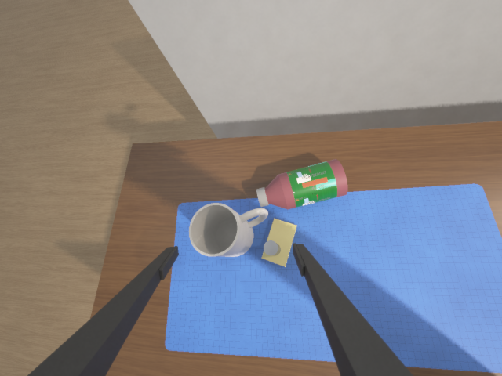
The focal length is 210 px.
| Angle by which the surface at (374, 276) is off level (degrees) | 0° |
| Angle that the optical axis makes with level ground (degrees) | 69° |
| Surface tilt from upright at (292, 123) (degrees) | 0° |
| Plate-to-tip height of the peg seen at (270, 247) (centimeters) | 6 cm |
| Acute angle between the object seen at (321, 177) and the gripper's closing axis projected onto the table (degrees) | 11° |
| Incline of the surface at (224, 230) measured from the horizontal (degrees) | 0° |
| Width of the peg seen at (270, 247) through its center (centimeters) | 2 cm |
